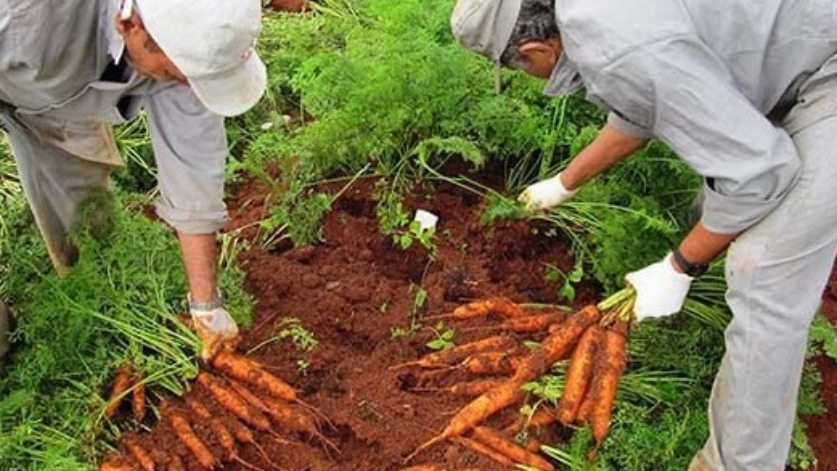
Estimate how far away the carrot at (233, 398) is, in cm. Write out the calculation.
Endpoints: (198, 374), (267, 431)
Actual size ~ 33.4 cm
Size in the image = sqrt((267 - 198)**2 + (431 - 374)**2) = 89 px
Focal length ~ 850 px
Depth = focal length * actual size / size in the image = 850 * 33.4 / 89 = 319.0 cm
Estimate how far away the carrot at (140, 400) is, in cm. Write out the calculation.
Endpoints: (138, 378), (140, 421)
Actual size ~ 16.1 cm
Size in the image = sqrt((140 - 138)**2 + (421 - 378)**2) = 43 px
Depth = focal length * actual size / size in the image = 850 * 16.1 / 43 = 318.3 cm
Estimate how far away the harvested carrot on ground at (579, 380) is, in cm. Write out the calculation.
Endpoints: (592, 325), (567, 424)
Actual size ~ 37.2 cm
Size in the image = sqrt((592 - 567)**2 + (424 - 325)**2) = 102 px
Depth = focal length * actual size / size in the image = 850 * 37.2 / 102 = 310.0 cm
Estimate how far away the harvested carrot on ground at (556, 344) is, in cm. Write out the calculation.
Endpoints: (518, 382), (596, 307)
Actual size ~ 40.9 cm
Size in the image = sqrt((596 - 518)**2 + (382 - 307)**2) = 108 px
Depth = focal length * actual size / size in the image = 850 * 40.9 / 108 = 321.9 cm
